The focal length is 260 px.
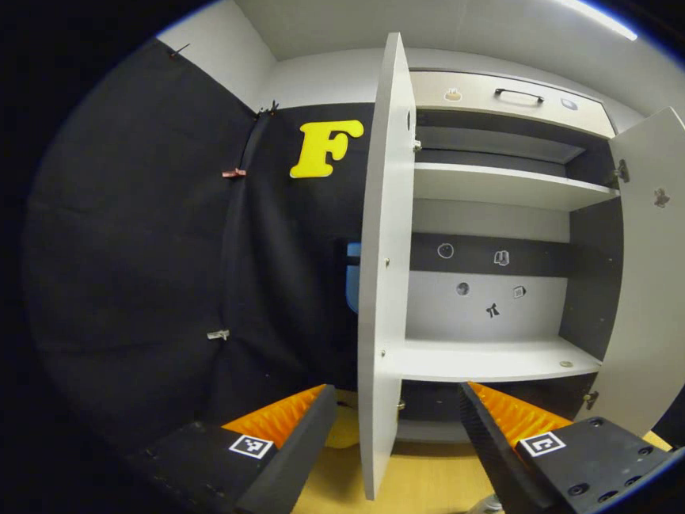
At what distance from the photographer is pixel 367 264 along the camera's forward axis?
18.7 cm

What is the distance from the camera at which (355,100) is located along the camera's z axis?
95.7 cm

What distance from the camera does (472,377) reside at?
0.373m

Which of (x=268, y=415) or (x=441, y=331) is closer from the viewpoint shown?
(x=268, y=415)

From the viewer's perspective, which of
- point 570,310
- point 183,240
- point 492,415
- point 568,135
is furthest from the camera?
point 183,240

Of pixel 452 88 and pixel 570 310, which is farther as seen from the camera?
pixel 570 310

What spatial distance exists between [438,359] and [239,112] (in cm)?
127.0

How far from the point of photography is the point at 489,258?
2.007 ft

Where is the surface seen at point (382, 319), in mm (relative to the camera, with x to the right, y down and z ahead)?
(32, 59, 203)

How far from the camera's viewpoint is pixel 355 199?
37.35 inches

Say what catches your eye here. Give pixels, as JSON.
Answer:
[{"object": "table", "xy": [420, 486]}]

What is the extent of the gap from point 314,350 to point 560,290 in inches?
36.56

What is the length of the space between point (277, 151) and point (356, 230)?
1.767 feet

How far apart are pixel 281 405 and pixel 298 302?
2.885ft

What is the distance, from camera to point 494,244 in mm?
608

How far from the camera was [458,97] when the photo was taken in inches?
15.45

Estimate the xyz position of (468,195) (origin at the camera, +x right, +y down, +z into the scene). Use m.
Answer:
(0.317, -0.187, 0.578)

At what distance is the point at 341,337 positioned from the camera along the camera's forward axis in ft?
3.118
